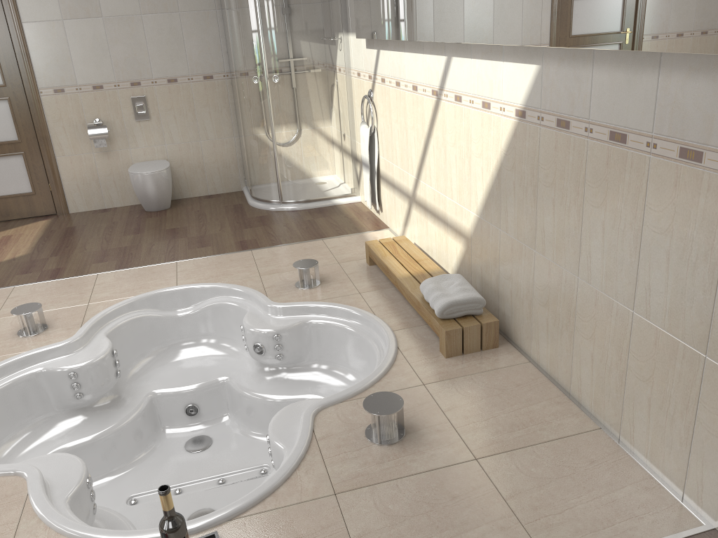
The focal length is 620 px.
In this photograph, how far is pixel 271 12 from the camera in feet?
15.0

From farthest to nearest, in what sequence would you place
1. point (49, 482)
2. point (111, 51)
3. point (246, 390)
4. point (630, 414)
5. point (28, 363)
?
point (111, 51)
point (246, 390)
point (28, 363)
point (49, 482)
point (630, 414)

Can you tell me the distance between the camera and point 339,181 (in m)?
5.14

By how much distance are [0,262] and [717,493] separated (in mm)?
4474

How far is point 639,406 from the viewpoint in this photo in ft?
6.71

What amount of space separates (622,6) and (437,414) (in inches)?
59.5

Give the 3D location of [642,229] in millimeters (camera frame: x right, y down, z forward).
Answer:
(863, -120, 1891)

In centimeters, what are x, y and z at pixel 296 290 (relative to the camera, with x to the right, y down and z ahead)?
(-36, 12, 359)

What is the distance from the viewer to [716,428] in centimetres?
172

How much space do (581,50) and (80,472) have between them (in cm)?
230

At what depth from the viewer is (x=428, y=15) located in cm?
299

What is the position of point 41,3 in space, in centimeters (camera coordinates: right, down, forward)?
(-250, -209, 489)

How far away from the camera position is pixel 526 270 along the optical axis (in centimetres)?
264

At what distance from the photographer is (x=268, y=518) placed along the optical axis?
1.95 meters

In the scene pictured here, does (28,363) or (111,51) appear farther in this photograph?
(111,51)

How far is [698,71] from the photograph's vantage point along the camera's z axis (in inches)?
62.5

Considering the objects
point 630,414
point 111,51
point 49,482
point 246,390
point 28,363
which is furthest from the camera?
point 111,51

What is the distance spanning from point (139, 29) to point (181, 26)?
333 millimetres

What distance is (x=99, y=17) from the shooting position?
5032mm

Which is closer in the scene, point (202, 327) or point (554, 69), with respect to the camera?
point (554, 69)

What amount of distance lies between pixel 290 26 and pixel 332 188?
1287 mm

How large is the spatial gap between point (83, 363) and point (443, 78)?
229cm
